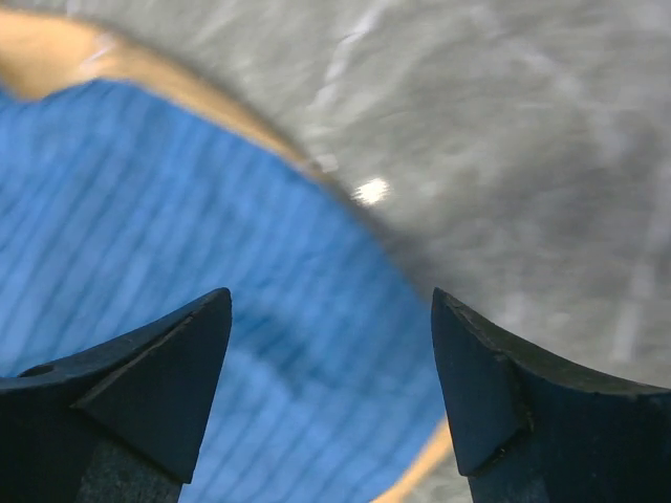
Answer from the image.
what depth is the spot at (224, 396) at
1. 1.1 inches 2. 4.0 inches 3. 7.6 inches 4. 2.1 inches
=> 3
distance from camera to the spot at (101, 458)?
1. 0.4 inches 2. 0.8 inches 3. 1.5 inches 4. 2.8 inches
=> 4
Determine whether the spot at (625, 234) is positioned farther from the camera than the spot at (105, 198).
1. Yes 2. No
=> 2
